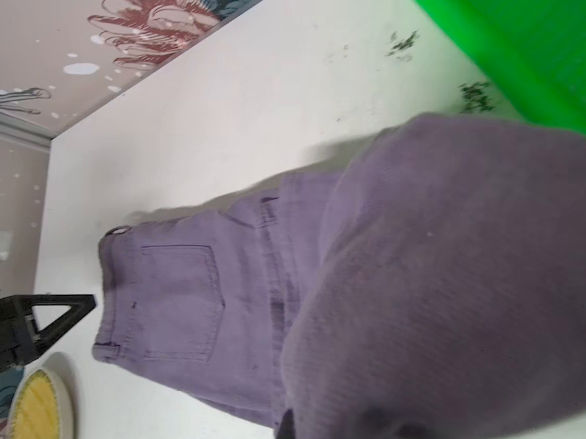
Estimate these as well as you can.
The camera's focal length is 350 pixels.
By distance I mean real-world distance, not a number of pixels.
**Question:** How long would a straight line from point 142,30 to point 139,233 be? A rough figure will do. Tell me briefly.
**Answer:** Point 142,30 and point 139,233 are 31 cm apart.

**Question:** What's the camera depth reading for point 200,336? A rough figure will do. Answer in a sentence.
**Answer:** Relative to the camera, point 200,336 sits at a depth of 39 cm.

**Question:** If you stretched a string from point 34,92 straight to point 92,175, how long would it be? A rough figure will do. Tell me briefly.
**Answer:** Point 34,92 and point 92,175 sit about 21 cm from each other.

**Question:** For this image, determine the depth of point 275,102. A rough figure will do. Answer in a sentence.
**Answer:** From the viewpoint of this photo, point 275,102 is 41 cm away.

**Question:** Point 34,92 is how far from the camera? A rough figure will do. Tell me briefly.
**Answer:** In camera coordinates, point 34,92 has a depth of 71 cm.

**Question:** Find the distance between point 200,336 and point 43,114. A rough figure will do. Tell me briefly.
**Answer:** Going straight from point 200,336 to point 43,114 covers 65 cm.

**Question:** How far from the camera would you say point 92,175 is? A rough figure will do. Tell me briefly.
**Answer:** The camera is separated from point 92,175 by 66 cm.

